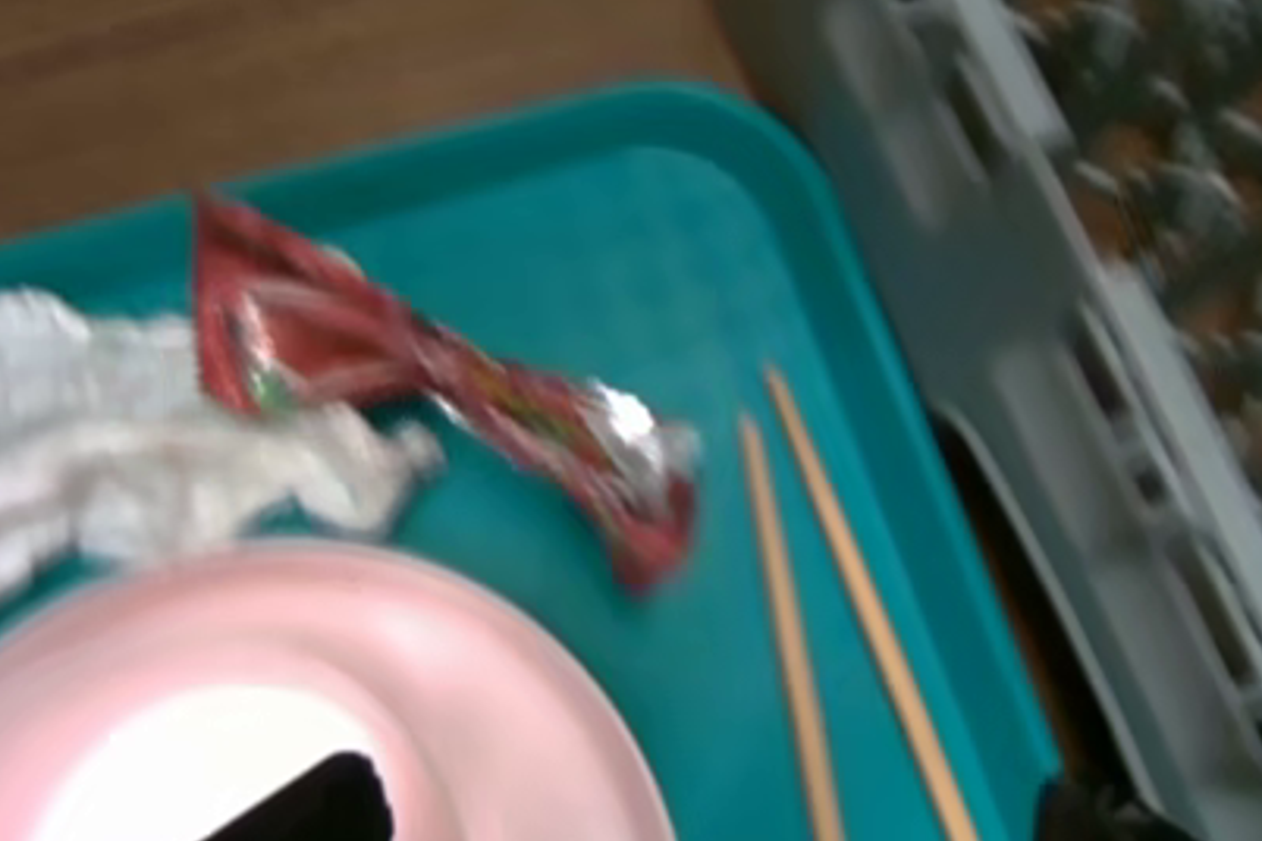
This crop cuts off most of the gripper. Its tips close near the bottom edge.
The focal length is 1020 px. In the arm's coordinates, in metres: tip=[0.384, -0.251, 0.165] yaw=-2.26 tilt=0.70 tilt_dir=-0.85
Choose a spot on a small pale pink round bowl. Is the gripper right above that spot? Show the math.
Small pale pink round bowl: pixel (277, 654)
Going straight down, the gripper lands at: (626, 737)
Offset right in the picture ~ -0.083 m
Offset up in the picture ~ 0.019 m
Picture right, in the arm's axes = (cos(yaw), sin(yaw)) = (cos(-2.26), sin(-2.26)) = (-0.636, -0.772)
Picture up, in the arm's axes = (-sin(yaw), cos(yaw)) = (0.772, -0.636)
Move = offset right * picture right + offset up * picture up = -0.083 * (-0.636, -0.772) + 0.019 * (0.772, -0.636) = (0.067, 0.052) m
Goal = tip + move = (0.384, -0.251) + (0.067, 0.052) = (0.451, -0.199) m
Distance to move = sqrt(0.067**2 + 0.052**2) = 0.085 m
Lined up (within 0.02 m)? 0.085 >= 0.02, so no
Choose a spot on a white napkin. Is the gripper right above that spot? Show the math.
White napkin: pixel (45, 444)
Going straight down, the gripper lands at: (626, 737)
Offset right in the picture ~ -0.134 m
Offset up in the picture ~ 0.064 m
Picture right, in the arm's axes = (cos(yaw), sin(yaw)) = (cos(-2.26), sin(-2.26)) = (-0.636, -0.772)
Picture up, in the arm's axes = (-sin(yaw), cos(yaw)) = (0.772, -0.636)
Move = offset right * picture right + offset up * picture up = -0.134 * (-0.636, -0.772) + 0.064 * (0.772, -0.636) = (0.135, 0.063) m
Goal = tip + move = (0.384, -0.251) + (0.135, 0.063) = (0.519, -0.188) m
Distance to move = sqrt(0.135**2 + 0.063**2) = 0.149 m
Lined up (within 0.02 m)? 0.149 >= 0.02, so no
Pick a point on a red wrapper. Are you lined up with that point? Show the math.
Red wrapper: pixel (312, 337)
Going straight down, the gripper lands at: (626, 737)
Offset right in the picture ~ -0.077 m
Offset up in the picture ~ 0.092 m
Picture right, in the arm's axes = (cos(yaw), sin(yaw)) = (cos(-2.26), sin(-2.26)) = (-0.636, -0.772)
Picture up, in the arm's axes = (-sin(yaw), cos(yaw)) = (0.772, -0.636)
Move = offset right * picture right + offset up * picture up = -0.077 * (-0.636, -0.772) + 0.092 * (0.772, -0.636) = (0.120, 0.001) m
Goal = tip + move = (0.384, -0.251) + (0.120, 0.001) = (0.504, -0.250) m
Distance to move = sqrt(0.120**2 + 0.001**2) = 0.120 m
Lined up (within 0.02 m)? 0.120 >= 0.02, so no
